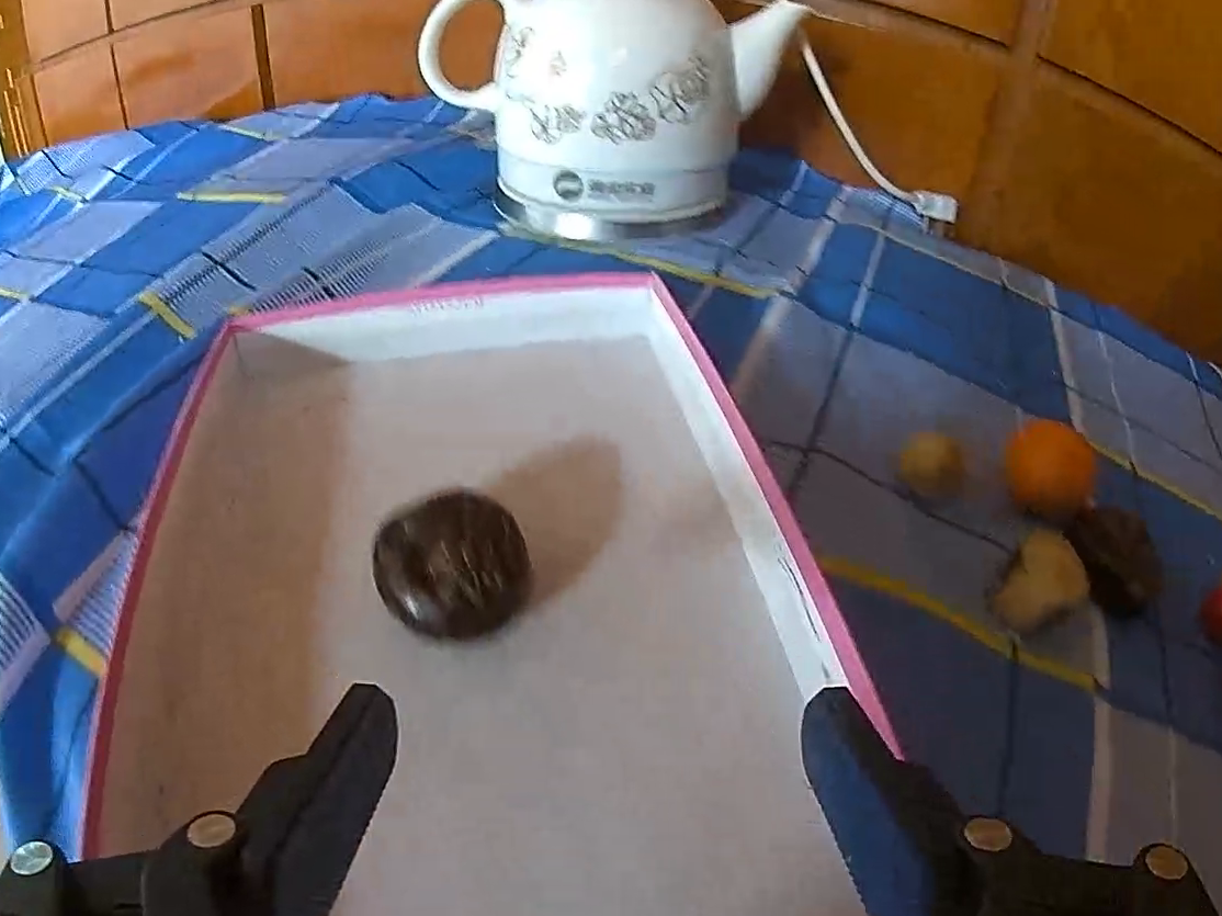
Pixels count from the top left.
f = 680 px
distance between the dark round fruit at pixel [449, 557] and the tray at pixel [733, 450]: 4 inches
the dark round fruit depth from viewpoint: 7 inches
